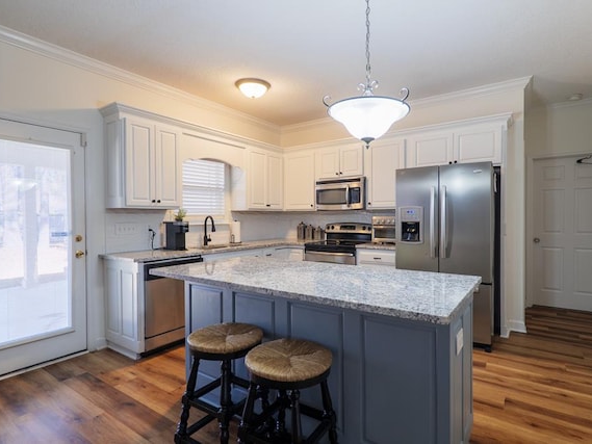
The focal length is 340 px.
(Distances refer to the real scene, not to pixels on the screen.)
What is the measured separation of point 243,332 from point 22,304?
2.22m

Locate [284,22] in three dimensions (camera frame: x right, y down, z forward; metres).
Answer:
(-0.09, -1.53, 2.62)

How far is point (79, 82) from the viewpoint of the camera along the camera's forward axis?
3.25 m

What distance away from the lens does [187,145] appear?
3.86 metres

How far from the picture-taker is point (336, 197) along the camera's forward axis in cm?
463

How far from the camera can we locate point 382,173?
430 centimetres

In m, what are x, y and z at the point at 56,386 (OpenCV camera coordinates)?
(-1.80, 1.24, 2.64)

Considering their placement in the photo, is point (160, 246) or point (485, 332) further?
point (160, 246)

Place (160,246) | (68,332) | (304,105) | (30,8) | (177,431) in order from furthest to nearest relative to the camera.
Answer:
(304,105) > (160,246) > (68,332) > (30,8) > (177,431)

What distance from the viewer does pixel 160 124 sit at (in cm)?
357

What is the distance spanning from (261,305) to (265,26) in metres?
2.12

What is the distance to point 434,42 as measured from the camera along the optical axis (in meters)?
2.86

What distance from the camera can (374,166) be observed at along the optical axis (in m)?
4.35

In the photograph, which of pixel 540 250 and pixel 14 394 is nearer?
pixel 14 394

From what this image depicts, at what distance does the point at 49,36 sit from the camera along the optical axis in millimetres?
2891

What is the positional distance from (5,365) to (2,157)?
5.45 ft

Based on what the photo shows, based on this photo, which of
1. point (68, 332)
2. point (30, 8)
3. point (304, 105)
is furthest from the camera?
point (304, 105)

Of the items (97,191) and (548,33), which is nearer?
(548,33)

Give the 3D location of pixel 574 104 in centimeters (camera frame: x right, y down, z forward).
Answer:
(357, -151, 426)

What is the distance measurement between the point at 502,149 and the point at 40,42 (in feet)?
14.4

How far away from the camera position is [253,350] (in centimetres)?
165

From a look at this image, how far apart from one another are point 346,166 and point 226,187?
5.52ft

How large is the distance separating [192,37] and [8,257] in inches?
91.1
